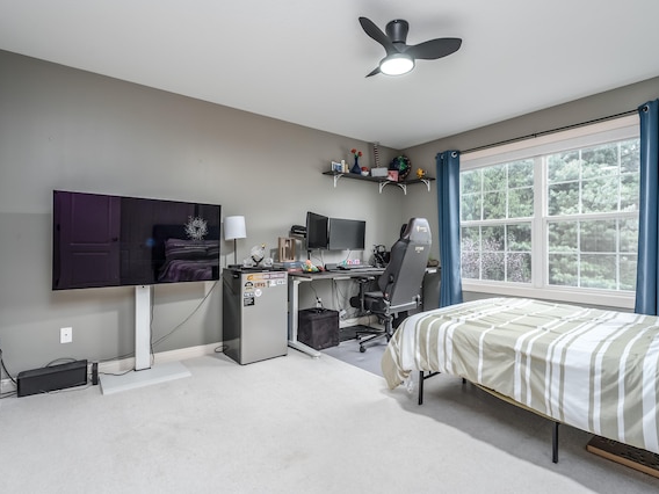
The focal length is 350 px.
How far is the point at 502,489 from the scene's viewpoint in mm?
1550

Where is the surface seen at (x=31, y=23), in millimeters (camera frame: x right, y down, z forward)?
(-1882, -1411, 2193)

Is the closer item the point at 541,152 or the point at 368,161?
the point at 541,152

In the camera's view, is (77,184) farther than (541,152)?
No

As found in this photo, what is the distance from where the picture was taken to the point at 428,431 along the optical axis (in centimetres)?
203

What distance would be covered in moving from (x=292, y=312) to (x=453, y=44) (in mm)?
2680

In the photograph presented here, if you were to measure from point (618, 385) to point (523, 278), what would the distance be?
8.20 ft

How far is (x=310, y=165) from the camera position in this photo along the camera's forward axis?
417 centimetres

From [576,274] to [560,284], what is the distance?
0.17m

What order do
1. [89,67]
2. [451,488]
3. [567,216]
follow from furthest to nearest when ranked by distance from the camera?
[567,216], [89,67], [451,488]

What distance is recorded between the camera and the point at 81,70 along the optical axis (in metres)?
2.77

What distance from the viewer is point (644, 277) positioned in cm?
284

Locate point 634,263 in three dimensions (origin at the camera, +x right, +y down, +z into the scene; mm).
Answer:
(2691, 148, 3110)

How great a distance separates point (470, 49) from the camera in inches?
98.1

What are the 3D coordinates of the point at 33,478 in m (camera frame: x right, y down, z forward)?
(-1.37, 1.07, 1.60)

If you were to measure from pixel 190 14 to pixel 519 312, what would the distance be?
2914 millimetres

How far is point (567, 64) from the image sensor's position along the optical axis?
2.69 m

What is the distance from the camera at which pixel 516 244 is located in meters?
3.92

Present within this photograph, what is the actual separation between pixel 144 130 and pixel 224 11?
4.74 ft

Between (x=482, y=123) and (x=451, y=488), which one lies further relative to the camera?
(x=482, y=123)

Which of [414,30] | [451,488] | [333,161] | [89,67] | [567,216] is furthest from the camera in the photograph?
[333,161]

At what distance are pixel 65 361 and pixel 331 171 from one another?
3.17 m

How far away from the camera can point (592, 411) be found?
5.17 ft
